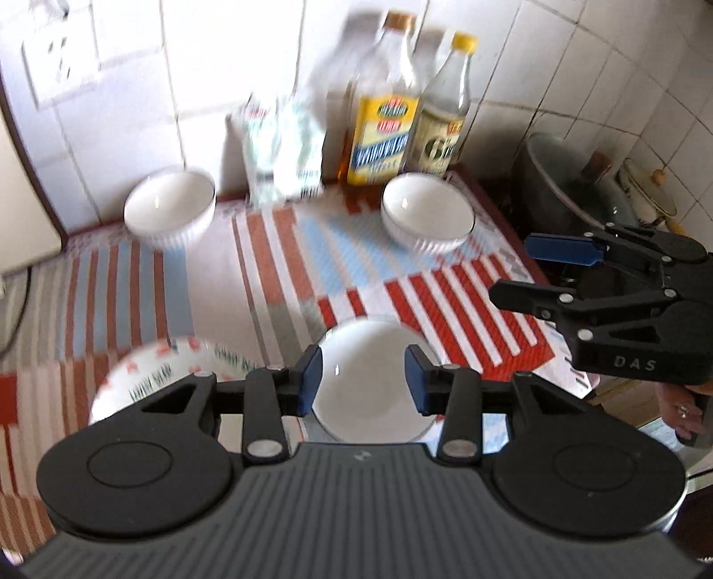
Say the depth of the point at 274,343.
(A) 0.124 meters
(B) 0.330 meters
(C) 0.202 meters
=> (B) 0.330 meters
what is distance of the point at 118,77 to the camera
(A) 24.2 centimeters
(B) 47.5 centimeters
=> (A) 24.2 centimeters
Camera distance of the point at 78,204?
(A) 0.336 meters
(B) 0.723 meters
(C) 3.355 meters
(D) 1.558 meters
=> (A) 0.336 meters
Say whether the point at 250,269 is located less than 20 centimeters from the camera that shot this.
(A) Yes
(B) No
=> (B) No
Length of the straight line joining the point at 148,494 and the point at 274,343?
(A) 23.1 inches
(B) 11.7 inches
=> (B) 11.7 inches
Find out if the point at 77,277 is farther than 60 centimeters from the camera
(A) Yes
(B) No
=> (B) No
